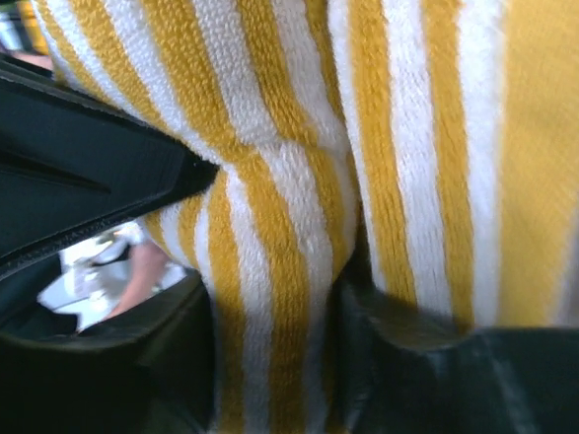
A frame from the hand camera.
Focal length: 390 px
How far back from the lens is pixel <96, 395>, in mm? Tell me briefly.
Looks like 55 mm.

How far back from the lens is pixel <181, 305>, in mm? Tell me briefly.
Looks like 93 mm.

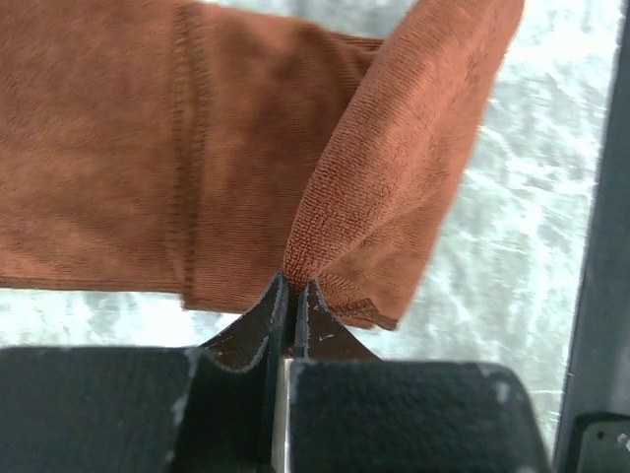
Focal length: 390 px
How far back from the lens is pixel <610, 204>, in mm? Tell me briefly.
Looks like 269 mm.

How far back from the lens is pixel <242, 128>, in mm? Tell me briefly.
Looks like 200 mm.

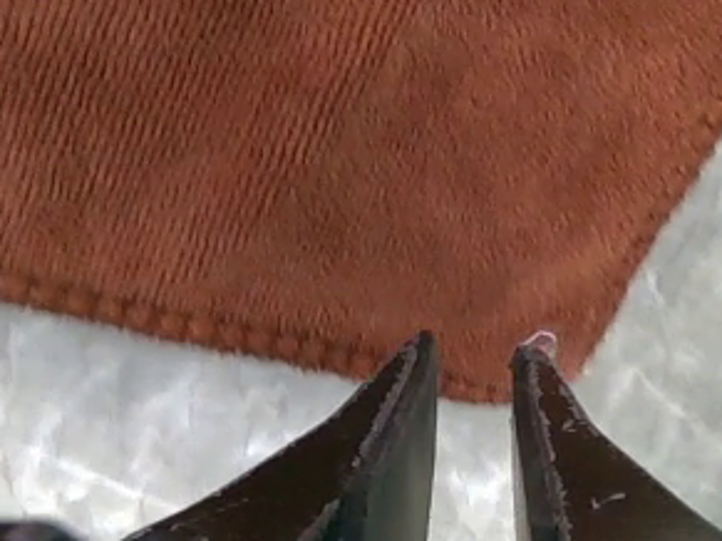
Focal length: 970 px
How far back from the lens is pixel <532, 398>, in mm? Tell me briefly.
Looks like 115 mm.

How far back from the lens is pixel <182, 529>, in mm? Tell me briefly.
Looks like 81 mm.

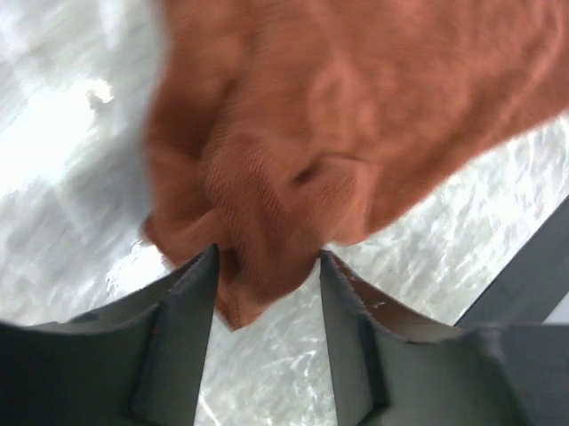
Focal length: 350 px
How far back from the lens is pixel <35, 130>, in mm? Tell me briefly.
Looks like 171 mm.

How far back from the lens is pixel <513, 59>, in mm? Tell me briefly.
Looks like 284 mm.

